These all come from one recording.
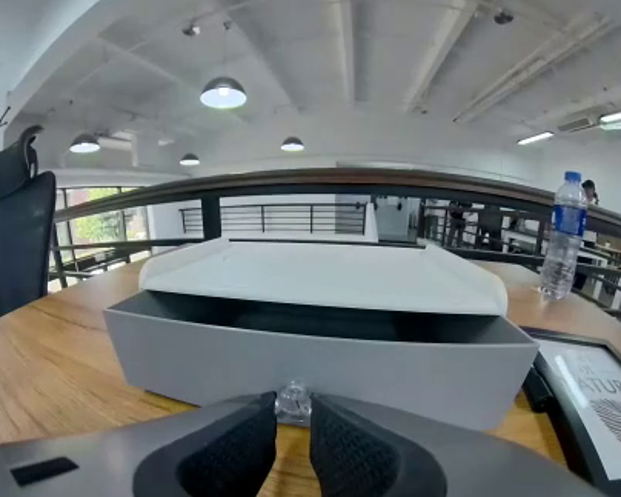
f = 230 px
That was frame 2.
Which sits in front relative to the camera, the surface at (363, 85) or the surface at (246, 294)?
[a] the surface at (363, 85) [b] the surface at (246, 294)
[b]
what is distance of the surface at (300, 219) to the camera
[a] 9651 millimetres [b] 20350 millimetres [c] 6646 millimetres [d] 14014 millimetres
[c]
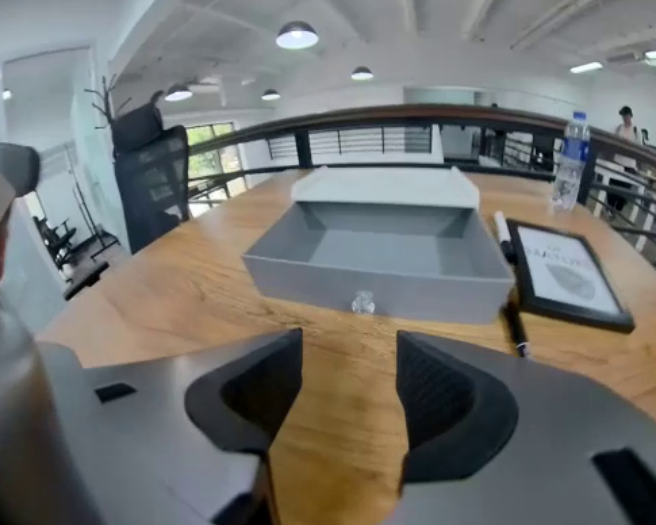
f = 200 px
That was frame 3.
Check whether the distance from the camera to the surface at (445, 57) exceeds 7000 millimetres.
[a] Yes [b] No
[b]
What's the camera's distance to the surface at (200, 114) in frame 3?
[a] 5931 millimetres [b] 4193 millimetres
[b]
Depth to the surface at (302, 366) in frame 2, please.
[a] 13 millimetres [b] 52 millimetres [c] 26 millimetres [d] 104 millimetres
[d]
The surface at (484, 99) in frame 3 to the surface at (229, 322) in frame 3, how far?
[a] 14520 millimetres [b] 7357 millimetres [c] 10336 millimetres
[b]
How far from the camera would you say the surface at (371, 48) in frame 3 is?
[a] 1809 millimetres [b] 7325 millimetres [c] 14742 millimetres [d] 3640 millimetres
[d]
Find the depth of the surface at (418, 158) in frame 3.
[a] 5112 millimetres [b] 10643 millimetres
[a]
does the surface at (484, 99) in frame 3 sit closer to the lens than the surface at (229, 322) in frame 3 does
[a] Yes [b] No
[b]
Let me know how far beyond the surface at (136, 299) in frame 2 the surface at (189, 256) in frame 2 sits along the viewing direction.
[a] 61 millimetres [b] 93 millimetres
[a]
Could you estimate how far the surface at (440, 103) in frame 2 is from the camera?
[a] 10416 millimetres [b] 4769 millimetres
[b]
